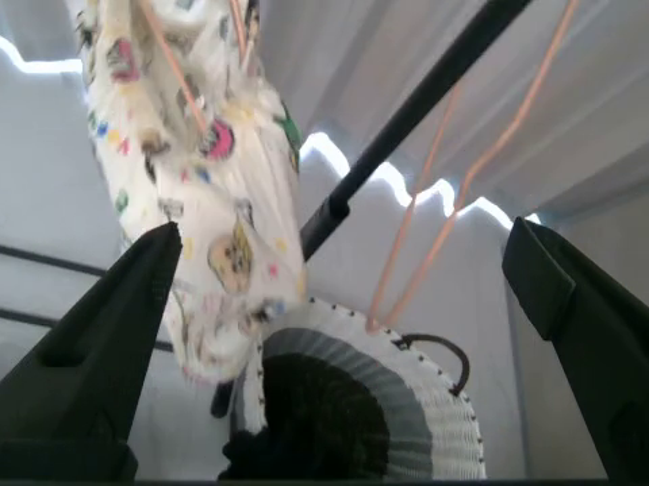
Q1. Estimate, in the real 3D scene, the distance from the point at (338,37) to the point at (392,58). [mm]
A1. approx. 133 millimetres

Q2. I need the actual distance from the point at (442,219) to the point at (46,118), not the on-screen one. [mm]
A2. approx. 1215 millimetres

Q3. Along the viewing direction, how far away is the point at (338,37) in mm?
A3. approx. 988 millimetres

